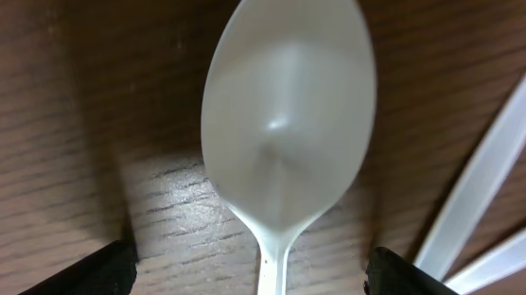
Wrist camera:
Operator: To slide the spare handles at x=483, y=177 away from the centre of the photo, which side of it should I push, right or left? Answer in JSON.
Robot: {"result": "left"}
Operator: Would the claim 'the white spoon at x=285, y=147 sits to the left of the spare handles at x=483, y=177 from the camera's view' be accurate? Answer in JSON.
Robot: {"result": "yes"}
